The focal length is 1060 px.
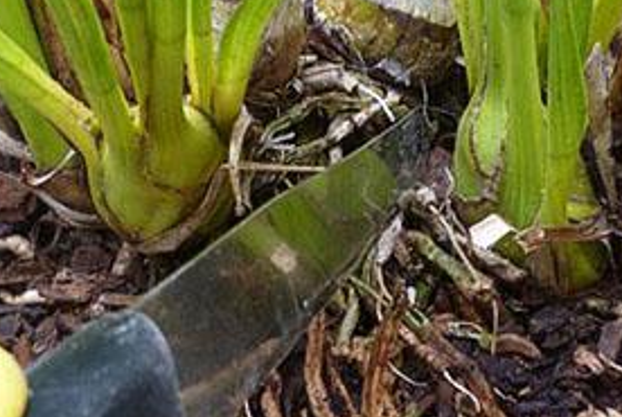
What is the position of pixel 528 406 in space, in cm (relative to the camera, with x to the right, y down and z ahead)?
(8, 7, 40)

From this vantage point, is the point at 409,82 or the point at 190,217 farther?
the point at 409,82

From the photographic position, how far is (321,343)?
41 cm

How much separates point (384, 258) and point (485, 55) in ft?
0.30

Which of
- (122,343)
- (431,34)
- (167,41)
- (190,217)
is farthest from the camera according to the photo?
(431,34)

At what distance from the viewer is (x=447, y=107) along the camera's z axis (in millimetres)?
502

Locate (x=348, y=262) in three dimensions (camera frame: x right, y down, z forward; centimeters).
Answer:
(1, 2, 39)

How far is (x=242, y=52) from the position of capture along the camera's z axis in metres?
0.37

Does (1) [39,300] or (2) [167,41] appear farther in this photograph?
(1) [39,300]

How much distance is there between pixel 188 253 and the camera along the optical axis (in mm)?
425

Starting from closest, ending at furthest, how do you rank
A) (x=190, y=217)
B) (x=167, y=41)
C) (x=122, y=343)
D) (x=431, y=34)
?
1. (x=122, y=343)
2. (x=167, y=41)
3. (x=190, y=217)
4. (x=431, y=34)

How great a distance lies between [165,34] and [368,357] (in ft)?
0.47

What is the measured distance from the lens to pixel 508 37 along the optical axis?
1.17 ft

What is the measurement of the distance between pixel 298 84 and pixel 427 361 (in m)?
0.14

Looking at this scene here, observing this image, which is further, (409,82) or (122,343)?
(409,82)

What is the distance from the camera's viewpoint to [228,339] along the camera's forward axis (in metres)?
0.31

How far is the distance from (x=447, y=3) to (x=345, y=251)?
0.15m

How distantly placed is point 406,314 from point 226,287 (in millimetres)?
120

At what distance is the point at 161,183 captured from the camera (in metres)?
0.39

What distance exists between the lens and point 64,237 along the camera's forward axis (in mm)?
458

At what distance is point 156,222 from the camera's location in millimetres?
407

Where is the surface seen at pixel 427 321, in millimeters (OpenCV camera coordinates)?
(46, 44, 421)
